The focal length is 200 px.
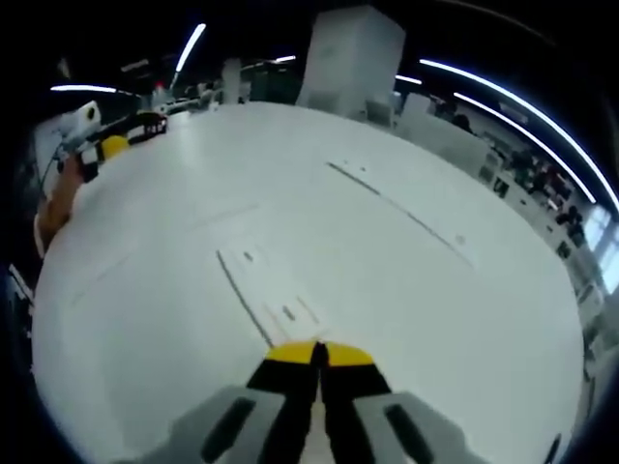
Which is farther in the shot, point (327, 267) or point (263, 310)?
point (327, 267)

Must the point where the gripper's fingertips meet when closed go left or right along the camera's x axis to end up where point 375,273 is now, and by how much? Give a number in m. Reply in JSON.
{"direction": "right", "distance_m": 0.040}

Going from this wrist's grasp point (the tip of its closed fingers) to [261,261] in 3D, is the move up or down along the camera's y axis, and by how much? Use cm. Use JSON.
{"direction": "up", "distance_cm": 4.1}

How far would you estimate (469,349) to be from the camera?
120 mm

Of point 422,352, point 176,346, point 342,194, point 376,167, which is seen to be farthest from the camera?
point 376,167

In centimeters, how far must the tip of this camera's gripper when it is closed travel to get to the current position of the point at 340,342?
1.2

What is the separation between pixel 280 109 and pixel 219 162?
2.288 ft

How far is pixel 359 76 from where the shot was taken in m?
1.909

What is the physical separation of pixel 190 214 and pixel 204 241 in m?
0.053

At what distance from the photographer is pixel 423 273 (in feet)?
0.580

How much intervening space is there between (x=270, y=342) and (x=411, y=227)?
7.84 inches

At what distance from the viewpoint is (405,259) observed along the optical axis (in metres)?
0.186

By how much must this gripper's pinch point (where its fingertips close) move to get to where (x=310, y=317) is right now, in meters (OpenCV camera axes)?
(-0.015, -0.004, 0.007)

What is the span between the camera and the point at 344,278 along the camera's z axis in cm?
16.2

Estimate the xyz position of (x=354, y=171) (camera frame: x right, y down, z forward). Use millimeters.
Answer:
(62, -119, 315)

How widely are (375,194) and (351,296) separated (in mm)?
170

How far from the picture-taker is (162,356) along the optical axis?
0.093 meters

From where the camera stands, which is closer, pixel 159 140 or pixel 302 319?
pixel 302 319

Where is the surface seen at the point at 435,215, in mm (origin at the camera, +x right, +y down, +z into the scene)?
(175, -42, 260)

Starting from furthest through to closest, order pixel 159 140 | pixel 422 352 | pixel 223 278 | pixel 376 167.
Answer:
1. pixel 159 140
2. pixel 376 167
3. pixel 223 278
4. pixel 422 352

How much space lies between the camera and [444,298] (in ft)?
0.517

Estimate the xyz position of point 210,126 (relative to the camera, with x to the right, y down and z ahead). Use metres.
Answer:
(-0.339, -0.376, 0.501)

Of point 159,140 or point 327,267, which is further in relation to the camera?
point 159,140

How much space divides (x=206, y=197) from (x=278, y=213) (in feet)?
0.320

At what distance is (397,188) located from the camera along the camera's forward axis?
0.975 ft

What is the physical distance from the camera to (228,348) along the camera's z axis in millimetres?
110

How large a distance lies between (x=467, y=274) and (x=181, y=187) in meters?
0.383
